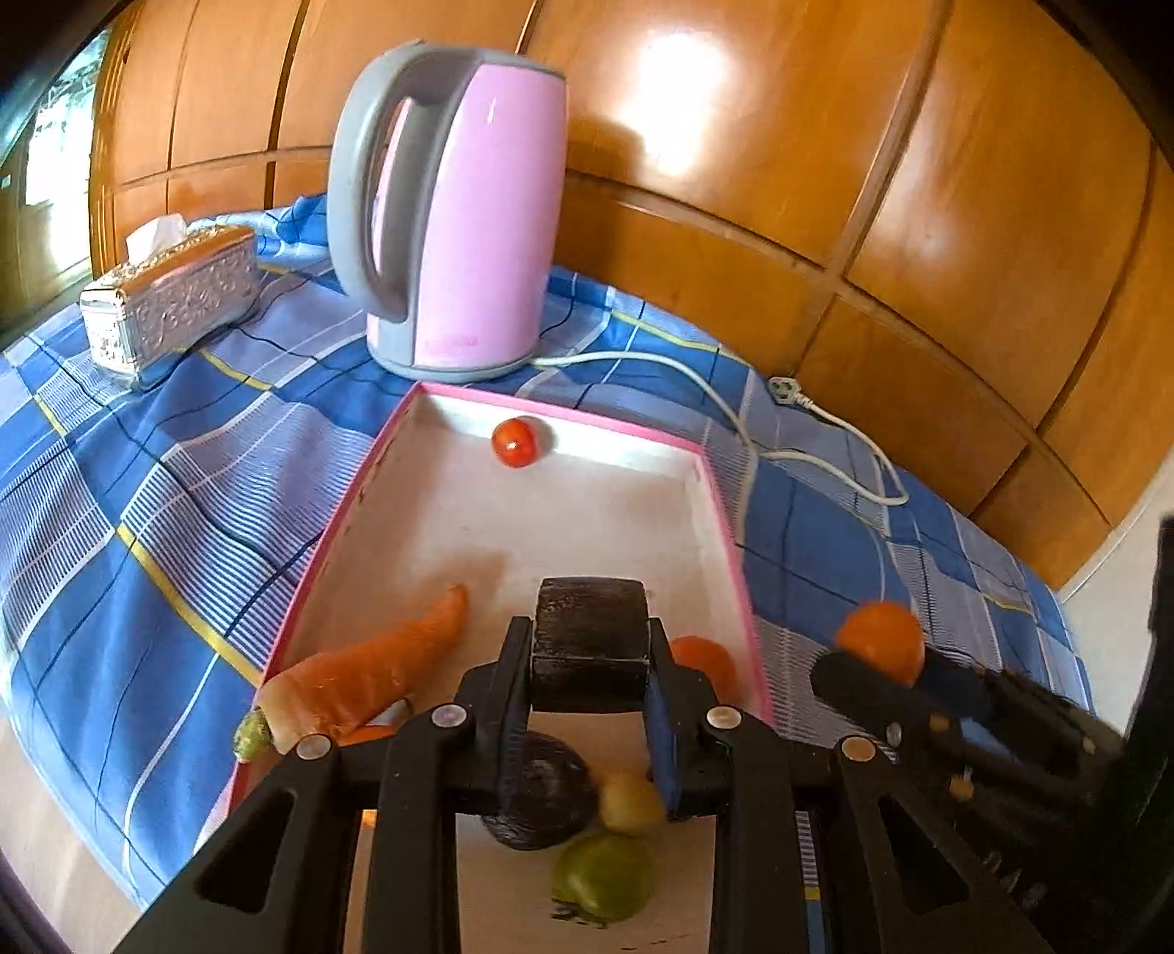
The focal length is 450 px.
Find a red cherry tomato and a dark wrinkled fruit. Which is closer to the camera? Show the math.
Red cherry tomato: at (515, 442), depth ≈ 25.0 cm
Dark wrinkled fruit: at (543, 795), depth ≈ 12.5 cm
Compare the depths: 12.5 < 25.0
Answer: dark wrinkled fruit
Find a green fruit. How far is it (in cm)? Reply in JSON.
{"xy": [602, 877], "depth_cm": 10.5}
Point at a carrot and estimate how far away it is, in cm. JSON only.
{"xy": [366, 672], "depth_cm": 12.8}
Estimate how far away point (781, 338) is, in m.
0.438
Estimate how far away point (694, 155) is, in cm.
33.4
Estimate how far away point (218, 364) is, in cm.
27.2
